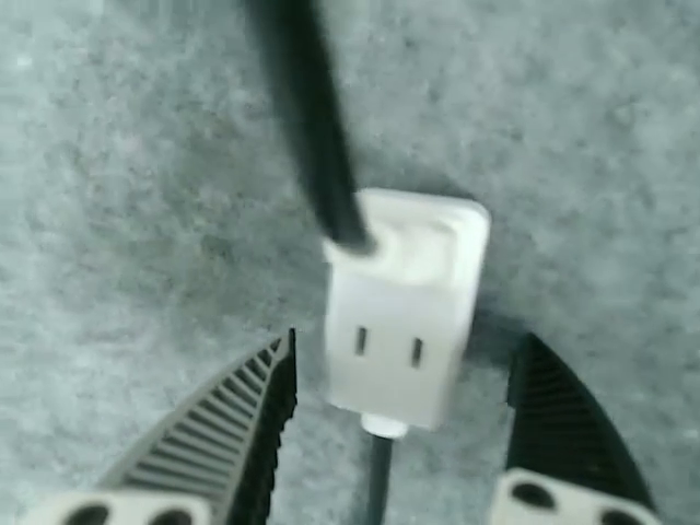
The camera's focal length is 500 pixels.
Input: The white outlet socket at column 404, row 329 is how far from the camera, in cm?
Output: 10.4 cm or so.
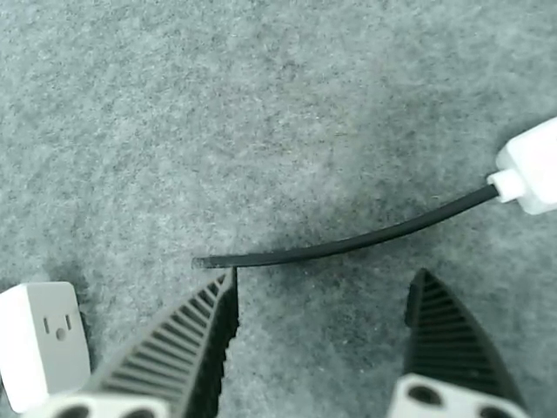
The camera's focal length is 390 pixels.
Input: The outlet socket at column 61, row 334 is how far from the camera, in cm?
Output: 15.4 cm or so.
